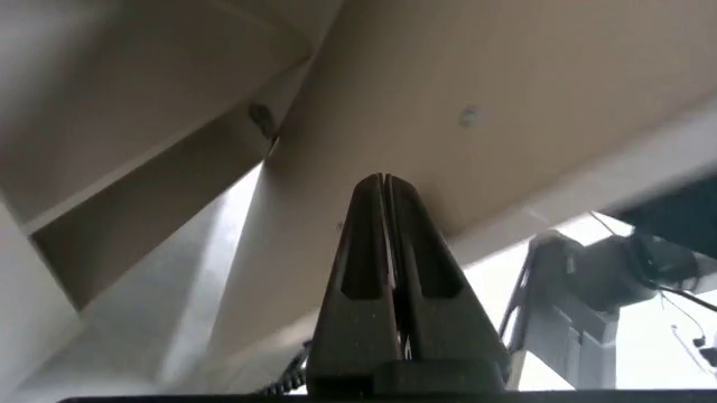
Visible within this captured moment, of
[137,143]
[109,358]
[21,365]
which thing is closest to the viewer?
[137,143]

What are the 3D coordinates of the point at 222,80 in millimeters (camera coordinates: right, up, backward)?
(-151, 140, -404)

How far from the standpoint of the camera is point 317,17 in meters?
0.48

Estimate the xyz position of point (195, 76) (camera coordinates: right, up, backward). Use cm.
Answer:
(-17.4, 13.9, -38.8)

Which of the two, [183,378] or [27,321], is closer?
[27,321]

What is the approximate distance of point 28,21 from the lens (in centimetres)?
32.4

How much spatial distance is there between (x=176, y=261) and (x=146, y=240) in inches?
5.73

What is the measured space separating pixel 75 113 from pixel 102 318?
0.42 meters

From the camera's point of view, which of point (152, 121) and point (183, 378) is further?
point (183, 378)

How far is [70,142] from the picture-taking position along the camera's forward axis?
0.30 metres

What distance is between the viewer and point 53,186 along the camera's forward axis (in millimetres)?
281

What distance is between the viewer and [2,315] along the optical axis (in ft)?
1.04

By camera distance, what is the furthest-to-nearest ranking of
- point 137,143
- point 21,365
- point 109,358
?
point 109,358, point 21,365, point 137,143

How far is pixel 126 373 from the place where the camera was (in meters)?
0.58

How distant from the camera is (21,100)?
11.65 inches

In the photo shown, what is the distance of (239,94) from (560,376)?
1.557 ft

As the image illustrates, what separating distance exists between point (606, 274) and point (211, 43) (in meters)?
0.53

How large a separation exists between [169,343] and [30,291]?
33.5 centimetres

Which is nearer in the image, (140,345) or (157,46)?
(157,46)

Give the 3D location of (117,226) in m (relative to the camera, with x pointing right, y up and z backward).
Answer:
(-0.359, -0.031, -0.538)

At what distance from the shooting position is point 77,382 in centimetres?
54.5

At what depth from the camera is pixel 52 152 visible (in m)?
0.29

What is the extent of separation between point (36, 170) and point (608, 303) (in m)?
0.58
